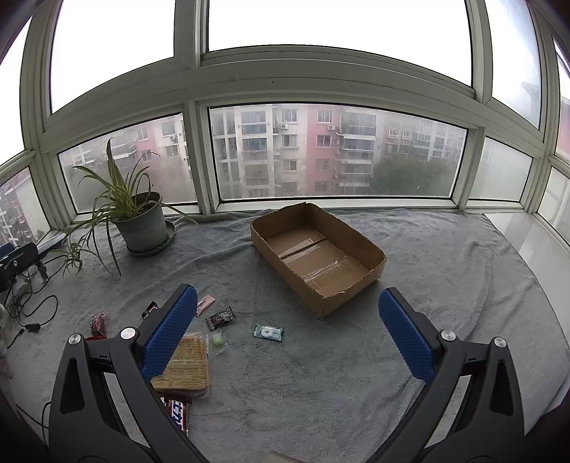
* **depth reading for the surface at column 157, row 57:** 35.7 cm
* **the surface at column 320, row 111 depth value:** 50.0 cm
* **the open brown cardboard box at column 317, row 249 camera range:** 47.9 cm
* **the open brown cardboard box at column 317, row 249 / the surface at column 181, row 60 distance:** 54.6 cm
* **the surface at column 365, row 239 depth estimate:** 41.7 cm
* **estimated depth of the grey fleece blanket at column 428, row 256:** 44.7 cm
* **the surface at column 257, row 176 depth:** 59.9 cm
